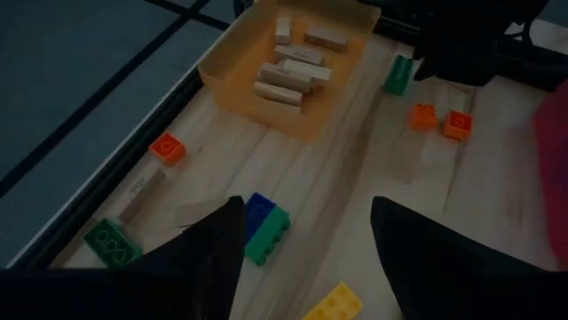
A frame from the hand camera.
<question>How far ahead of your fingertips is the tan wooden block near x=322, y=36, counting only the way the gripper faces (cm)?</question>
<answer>43.5cm</answer>
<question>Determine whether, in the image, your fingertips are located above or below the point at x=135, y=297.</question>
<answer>Above</answer>
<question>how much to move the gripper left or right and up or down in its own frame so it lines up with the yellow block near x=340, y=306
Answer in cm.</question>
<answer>Right 4.5cm and down 18.2cm</answer>
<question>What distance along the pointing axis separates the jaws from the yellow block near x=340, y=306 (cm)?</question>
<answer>12.8cm</answer>
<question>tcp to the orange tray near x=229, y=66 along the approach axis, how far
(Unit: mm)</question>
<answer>378mm</answer>
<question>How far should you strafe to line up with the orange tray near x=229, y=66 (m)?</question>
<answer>Left 0.101m</answer>
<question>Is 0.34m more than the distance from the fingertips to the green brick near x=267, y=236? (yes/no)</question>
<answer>Yes</answer>
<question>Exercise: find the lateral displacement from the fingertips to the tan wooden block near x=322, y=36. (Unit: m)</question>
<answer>Right 0.050m</answer>
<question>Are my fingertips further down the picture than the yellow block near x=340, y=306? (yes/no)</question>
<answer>No</answer>
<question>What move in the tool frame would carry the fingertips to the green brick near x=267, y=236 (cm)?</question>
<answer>Left 3.1cm, down 12.6cm and forward 16.8cm</answer>
